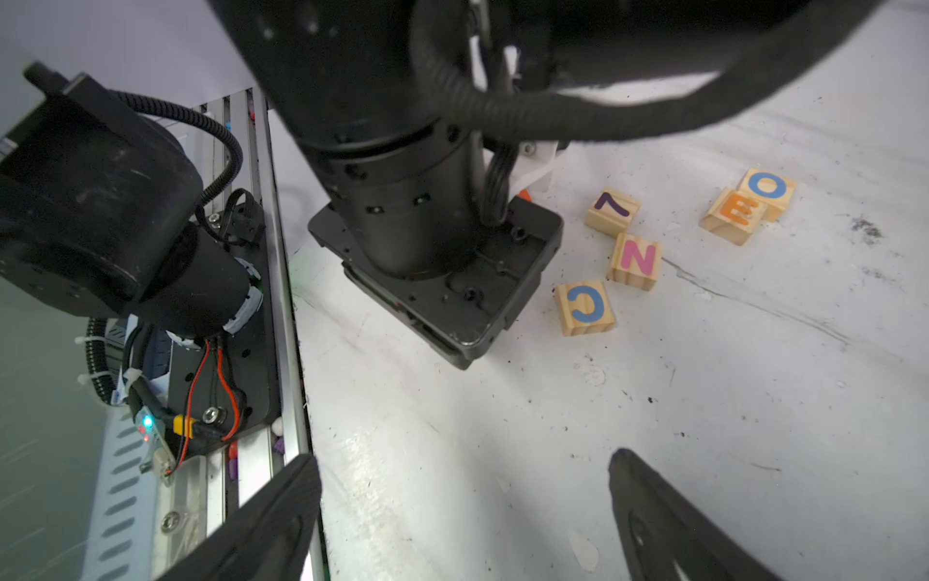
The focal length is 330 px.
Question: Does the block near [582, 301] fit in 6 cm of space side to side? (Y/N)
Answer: Y.

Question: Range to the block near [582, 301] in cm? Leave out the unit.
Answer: 21.0

